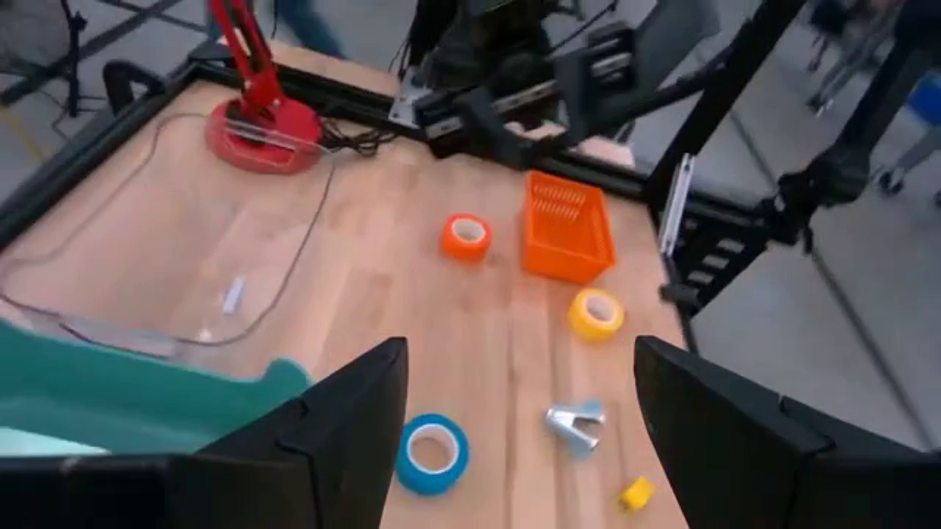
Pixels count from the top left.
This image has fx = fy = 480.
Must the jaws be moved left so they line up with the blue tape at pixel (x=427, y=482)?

Yes.

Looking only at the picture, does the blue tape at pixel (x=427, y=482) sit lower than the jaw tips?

Yes.

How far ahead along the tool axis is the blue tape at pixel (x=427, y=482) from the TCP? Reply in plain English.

Counting only the direction the gripper points, the blue tape at pixel (x=427, y=482) is ahead of the jaw tips by 200 mm.

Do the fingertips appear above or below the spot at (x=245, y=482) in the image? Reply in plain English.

In the image, the fingertips are above the spot at (x=245, y=482).

